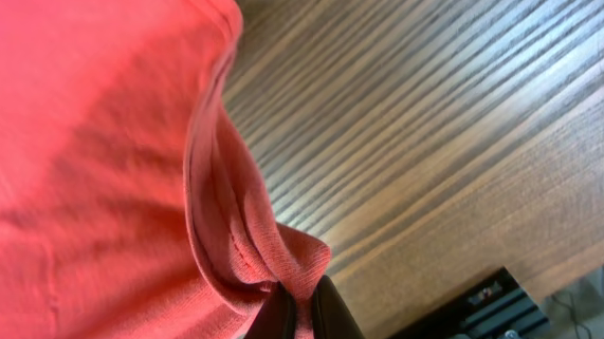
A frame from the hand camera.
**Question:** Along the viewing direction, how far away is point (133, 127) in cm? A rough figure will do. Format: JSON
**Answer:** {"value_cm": 17}

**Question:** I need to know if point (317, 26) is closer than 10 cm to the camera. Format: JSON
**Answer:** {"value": false}

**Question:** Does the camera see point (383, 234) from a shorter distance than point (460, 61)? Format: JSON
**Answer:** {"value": false}

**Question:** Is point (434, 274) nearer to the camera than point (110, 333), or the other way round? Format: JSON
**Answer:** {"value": "point (110, 333)"}

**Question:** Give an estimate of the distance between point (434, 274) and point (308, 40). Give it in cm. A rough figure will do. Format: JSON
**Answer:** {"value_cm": 19}

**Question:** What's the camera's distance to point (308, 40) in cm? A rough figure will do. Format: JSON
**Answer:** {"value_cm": 17}

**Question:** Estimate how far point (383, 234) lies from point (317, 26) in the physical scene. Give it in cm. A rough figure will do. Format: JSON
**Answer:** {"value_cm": 14}

